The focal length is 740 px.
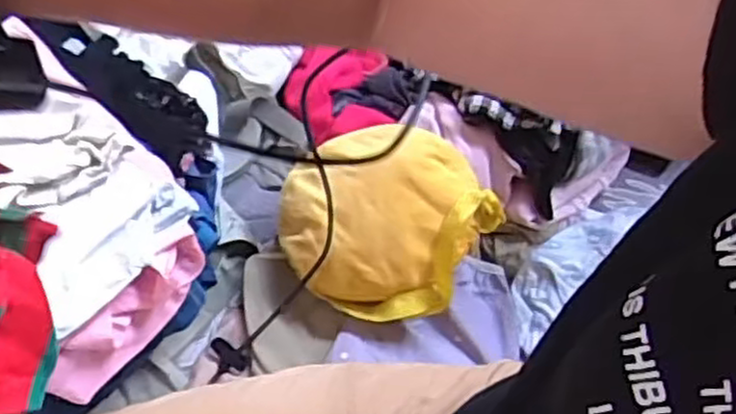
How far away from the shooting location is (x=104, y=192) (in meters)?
0.58

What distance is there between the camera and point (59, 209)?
0.57 metres

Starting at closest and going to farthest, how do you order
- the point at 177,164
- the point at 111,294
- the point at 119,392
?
the point at 111,294, the point at 119,392, the point at 177,164

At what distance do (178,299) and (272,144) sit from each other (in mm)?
243

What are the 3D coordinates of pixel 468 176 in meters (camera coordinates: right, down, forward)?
(0.093, -0.028, 0.688)

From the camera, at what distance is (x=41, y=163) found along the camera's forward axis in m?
0.57

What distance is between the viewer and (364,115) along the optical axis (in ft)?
2.51

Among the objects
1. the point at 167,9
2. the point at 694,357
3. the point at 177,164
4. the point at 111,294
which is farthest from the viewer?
the point at 177,164

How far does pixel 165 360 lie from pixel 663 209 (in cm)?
49.7

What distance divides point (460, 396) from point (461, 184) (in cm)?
20.9

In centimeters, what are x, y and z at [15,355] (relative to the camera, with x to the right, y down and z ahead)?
(-17.3, 7.3, 36.5)

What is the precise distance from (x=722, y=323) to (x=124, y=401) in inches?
20.79

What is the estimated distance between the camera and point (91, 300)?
551 millimetres

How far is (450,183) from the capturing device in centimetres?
66.6

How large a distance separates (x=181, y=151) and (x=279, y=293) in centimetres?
16.7

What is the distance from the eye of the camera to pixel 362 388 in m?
0.59

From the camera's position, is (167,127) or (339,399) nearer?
(339,399)

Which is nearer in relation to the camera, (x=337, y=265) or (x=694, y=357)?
(x=694, y=357)

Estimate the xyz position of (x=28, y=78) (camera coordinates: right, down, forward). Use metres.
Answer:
(-0.132, -0.050, 0.289)

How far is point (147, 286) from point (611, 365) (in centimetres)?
38.4

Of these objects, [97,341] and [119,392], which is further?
[119,392]

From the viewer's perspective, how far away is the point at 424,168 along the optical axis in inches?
26.00

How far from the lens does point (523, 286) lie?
728 millimetres
